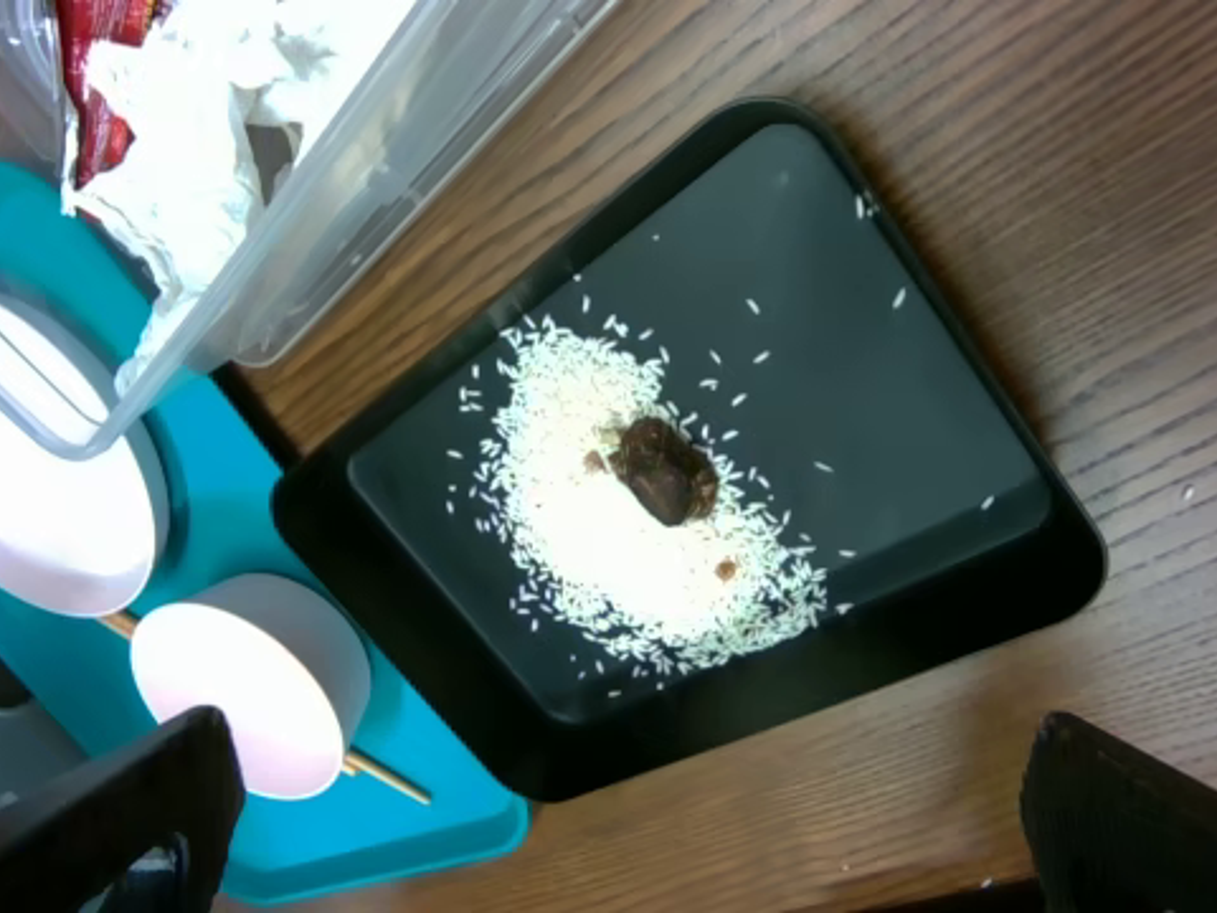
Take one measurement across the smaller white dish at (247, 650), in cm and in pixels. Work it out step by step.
True span ~ 10.4 cm
Opposite edges: (171, 605), (349, 743)
Span in pixels = sqrt((349 - 171)**2 + (743 - 605)**2) = 225 px
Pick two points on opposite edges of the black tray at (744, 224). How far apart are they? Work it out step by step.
True span ~ 19.6 cm
Opposite edges: (517, 285), (852, 695)
Span in pixels = sqrt((852 - 517)**2 + (695 - 285)**2) = 529 px
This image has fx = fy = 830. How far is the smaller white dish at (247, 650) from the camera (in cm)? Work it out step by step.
Depth = focal length * true span / span in pixels = 830 * 10.4 / 225 = 38.4 cm
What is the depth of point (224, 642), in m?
0.378
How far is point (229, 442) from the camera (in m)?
0.386
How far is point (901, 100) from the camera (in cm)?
24.3
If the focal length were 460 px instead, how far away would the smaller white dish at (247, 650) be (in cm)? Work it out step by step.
Depth = focal length * true span / span in pixels = 460 * 10.4 / 225 = 21.3 cm
